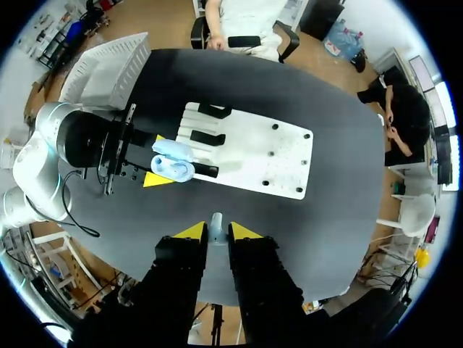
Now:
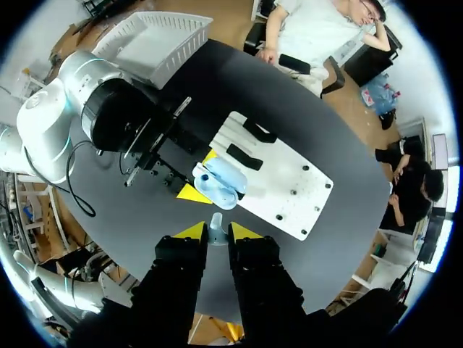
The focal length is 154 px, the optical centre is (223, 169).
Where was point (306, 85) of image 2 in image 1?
[260, 55]
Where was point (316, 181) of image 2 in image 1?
[292, 136]
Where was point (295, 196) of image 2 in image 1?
[274, 156]
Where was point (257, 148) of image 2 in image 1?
[219, 126]
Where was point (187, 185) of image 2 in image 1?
[147, 173]
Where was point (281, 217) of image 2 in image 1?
[267, 182]
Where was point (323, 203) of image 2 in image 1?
[309, 154]
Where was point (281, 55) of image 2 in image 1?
[229, 38]
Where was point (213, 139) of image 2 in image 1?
[178, 133]
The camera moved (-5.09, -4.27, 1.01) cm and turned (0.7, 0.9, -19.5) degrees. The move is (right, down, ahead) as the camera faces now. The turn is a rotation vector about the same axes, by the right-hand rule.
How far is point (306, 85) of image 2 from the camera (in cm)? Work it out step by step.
In image 1: (260, 55)
Lens distortion: too large to triangulate
Depth by eye ≈ 53.1 cm
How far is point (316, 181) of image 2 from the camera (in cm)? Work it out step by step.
In image 1: (292, 136)
Lens distortion: too large to triangulate
Depth by eye ≈ 30.5 cm
